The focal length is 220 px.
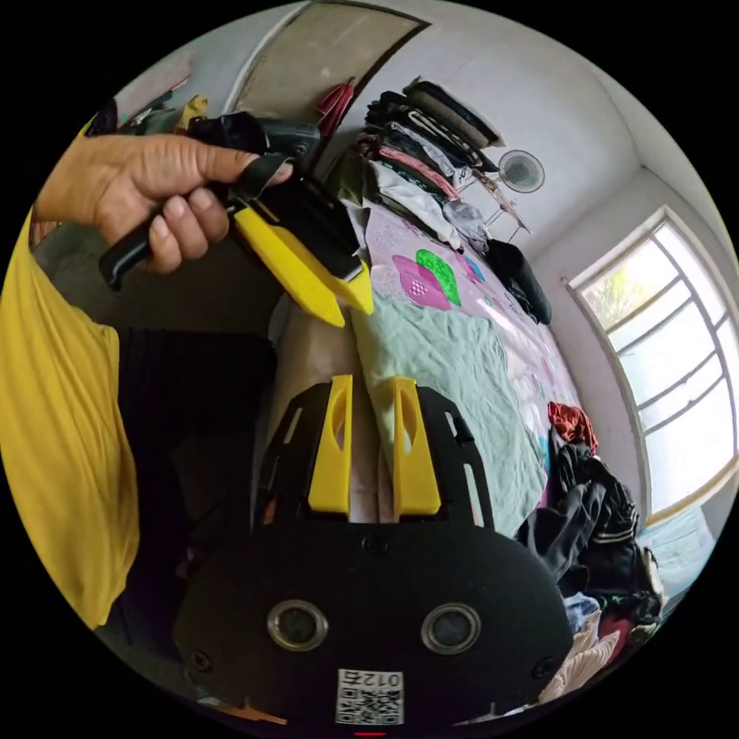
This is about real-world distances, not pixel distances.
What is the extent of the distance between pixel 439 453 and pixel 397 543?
39 mm

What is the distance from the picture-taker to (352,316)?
0.260 m

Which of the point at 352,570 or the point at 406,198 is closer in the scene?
the point at 352,570

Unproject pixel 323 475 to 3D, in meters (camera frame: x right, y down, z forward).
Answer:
(-0.015, 0.033, 0.068)

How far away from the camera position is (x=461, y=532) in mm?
46

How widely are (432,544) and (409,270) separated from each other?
0.459m

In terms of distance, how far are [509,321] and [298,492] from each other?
853 millimetres

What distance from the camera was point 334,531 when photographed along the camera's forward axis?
0.047 m

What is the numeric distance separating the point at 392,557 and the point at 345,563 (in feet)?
0.037

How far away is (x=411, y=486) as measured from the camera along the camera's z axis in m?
0.065

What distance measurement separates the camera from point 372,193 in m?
0.544

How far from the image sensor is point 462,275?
1.952 feet

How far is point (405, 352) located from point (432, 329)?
84 mm

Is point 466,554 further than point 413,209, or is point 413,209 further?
point 413,209

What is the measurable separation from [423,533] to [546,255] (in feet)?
11.176

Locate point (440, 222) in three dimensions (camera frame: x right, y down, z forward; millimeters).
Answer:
(276, -576, 672)

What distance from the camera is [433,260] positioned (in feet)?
1.681

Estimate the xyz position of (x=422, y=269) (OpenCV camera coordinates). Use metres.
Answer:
(0.125, -0.242, 0.452)

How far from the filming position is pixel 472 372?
32.3 centimetres

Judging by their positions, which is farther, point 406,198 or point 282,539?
point 406,198

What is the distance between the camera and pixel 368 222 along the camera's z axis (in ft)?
1.378
